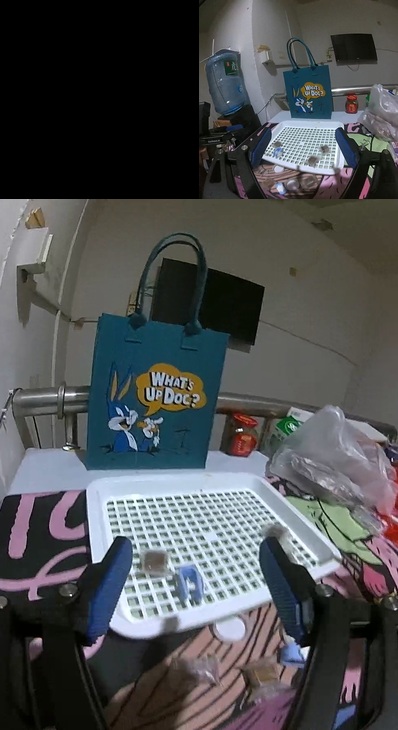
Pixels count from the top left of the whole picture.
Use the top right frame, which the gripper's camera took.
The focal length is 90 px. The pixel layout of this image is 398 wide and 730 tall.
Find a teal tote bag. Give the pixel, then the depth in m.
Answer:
[308,95], 0.542 m

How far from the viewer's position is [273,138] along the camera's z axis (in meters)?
0.401

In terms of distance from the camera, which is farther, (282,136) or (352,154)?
(282,136)

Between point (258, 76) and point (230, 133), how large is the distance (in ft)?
1.534

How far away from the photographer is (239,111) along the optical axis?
0.521 meters

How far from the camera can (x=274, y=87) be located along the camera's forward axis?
28.92 inches

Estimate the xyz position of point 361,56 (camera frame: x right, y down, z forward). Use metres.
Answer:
(1.009, -0.711, 1.150)

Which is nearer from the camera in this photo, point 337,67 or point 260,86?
point 260,86

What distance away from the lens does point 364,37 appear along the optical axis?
1.002m

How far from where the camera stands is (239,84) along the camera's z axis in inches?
20.74

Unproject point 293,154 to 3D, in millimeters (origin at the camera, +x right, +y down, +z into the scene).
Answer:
(-21, 200, 300)

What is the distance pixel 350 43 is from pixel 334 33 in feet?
1.115

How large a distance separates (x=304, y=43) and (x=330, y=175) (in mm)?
561

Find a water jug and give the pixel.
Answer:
[225, 85]

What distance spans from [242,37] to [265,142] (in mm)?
799

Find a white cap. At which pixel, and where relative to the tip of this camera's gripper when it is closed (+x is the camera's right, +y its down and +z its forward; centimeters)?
(277,168), offset (-7.9, 18.9, 11.8)

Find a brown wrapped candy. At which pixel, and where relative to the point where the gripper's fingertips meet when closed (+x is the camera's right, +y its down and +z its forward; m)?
[277,144], offset (-0.094, 0.137, 0.210)

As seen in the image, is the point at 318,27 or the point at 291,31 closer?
the point at 291,31

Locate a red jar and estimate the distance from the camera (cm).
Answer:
(352,104), 47.6 cm

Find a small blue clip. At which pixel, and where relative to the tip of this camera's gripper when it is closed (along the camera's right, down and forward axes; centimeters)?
(277, 152), offset (-8.2, 14.4, 16.3)

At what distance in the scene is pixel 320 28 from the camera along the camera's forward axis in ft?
4.260

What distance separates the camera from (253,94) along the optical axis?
0.648 m

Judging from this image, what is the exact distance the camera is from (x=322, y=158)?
0.252 m
